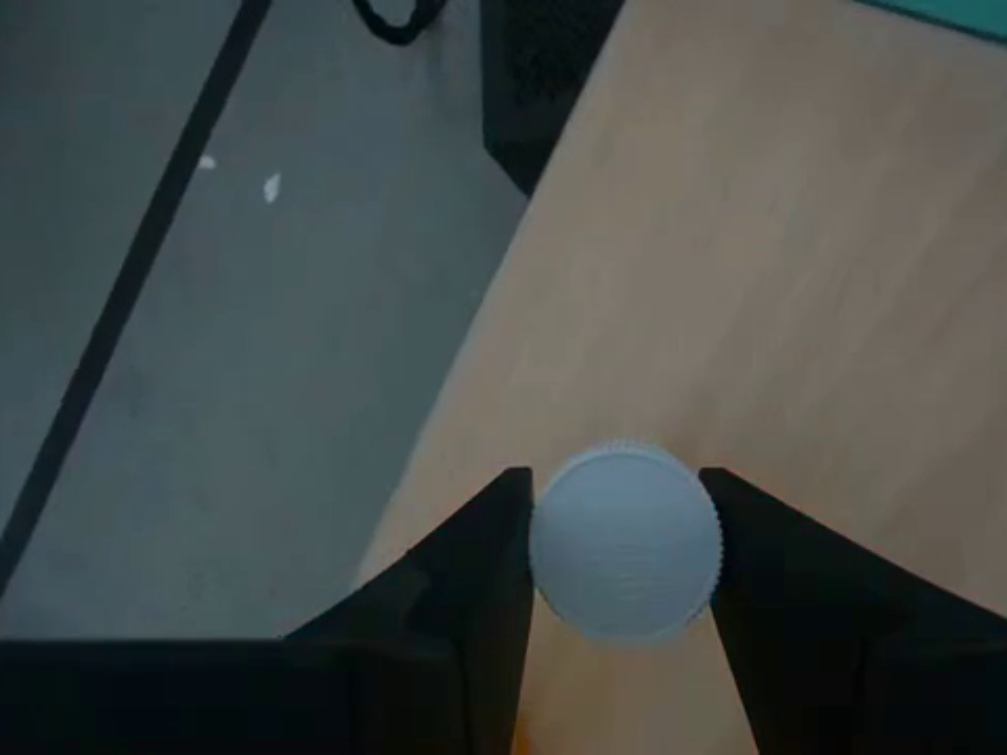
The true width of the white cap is 24 mm.
